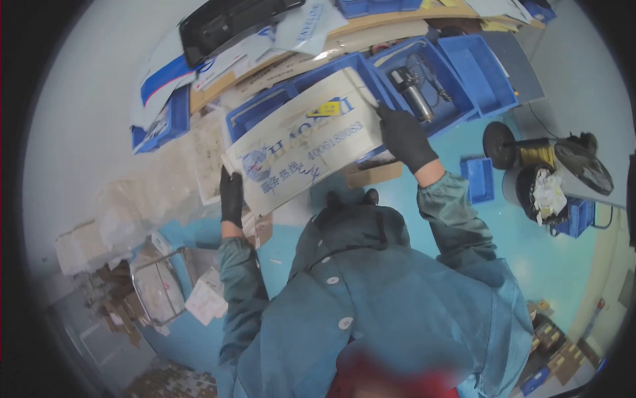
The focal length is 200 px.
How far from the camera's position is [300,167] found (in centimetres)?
44.5

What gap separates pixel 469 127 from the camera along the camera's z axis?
48.09 inches

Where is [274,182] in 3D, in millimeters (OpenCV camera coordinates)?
(-137, -43, 458)

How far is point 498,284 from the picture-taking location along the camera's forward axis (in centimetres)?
17.6

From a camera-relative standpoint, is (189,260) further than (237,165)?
Yes

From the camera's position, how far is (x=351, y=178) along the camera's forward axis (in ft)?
3.69

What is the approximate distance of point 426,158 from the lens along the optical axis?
0.30m

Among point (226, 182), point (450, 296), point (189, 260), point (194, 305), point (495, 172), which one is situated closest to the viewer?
point (450, 296)

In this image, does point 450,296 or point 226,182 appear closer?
point 450,296

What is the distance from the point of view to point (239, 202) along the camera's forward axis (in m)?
0.44

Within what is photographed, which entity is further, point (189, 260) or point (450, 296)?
point (189, 260)

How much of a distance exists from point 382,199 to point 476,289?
3.880 feet

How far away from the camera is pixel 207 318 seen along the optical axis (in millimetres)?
853

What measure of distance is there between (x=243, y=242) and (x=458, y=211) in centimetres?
43.1

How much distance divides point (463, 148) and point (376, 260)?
1.31m

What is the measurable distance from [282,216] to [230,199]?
1.05 m

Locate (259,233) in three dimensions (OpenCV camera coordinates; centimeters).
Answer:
(-50.4, 21.9, 131.1)

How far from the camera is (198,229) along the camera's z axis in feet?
5.11

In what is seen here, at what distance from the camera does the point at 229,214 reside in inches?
16.61

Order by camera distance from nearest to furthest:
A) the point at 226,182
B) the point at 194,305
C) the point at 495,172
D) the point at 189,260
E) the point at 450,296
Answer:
1. the point at 450,296
2. the point at 226,182
3. the point at 194,305
4. the point at 495,172
5. the point at 189,260

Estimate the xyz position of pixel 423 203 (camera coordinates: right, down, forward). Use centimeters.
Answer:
(15.2, 0.4, 32.6)

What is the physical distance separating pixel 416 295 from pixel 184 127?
0.66 m

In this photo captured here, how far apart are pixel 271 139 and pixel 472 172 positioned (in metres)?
1.40
